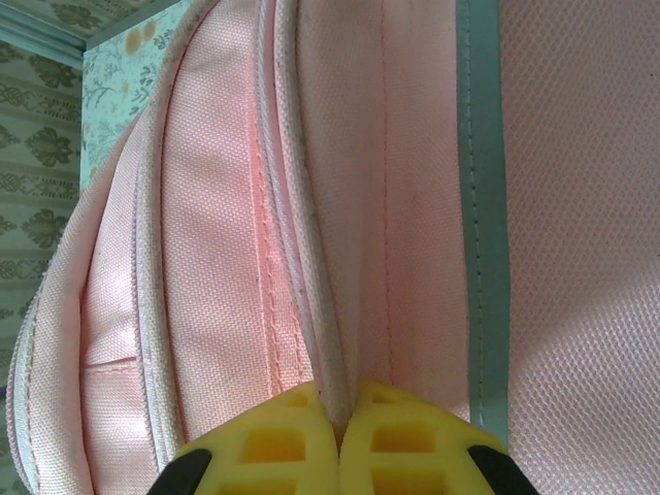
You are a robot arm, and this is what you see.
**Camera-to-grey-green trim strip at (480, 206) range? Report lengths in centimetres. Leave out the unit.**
9.2

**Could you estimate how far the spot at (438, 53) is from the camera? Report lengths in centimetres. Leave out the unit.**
9.5

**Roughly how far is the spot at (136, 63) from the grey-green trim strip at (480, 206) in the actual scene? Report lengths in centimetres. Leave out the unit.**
64.5

